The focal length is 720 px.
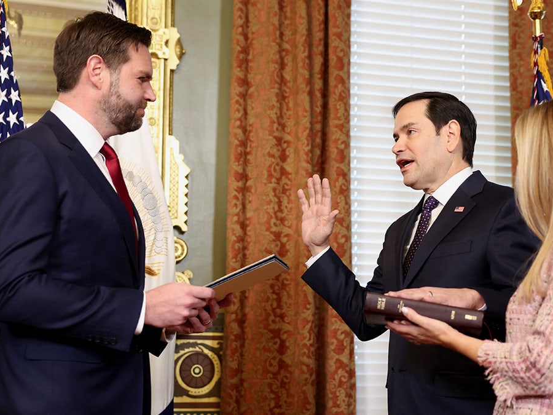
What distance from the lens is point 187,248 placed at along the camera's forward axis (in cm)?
448

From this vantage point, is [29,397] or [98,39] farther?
[98,39]

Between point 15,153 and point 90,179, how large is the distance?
0.23 meters

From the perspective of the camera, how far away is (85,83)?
248 cm

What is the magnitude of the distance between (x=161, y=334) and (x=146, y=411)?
0.25 meters

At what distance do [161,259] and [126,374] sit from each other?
176 cm

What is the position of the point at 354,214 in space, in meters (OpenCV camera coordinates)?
(0.53, 0.05, 4.86)

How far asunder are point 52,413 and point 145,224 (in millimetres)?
1992

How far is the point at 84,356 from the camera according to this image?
6.99ft

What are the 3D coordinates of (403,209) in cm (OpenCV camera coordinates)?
(88, 1, 493)

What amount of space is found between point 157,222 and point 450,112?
171 centimetres

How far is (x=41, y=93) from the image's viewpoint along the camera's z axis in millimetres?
4369

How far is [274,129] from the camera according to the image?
453 centimetres

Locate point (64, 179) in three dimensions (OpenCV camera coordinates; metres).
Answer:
(-0.63, -0.08, 2.19)

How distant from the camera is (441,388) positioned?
263 cm

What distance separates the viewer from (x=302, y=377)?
4.28m

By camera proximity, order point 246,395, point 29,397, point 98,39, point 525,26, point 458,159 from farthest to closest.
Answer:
point 525,26, point 246,395, point 458,159, point 98,39, point 29,397

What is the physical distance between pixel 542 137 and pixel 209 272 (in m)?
2.85

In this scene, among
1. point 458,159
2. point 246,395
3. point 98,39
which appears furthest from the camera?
point 246,395

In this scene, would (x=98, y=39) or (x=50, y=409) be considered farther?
(x=98, y=39)

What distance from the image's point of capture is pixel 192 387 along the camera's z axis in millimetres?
4350

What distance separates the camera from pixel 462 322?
2078 millimetres

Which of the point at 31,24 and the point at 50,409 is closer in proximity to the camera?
the point at 50,409
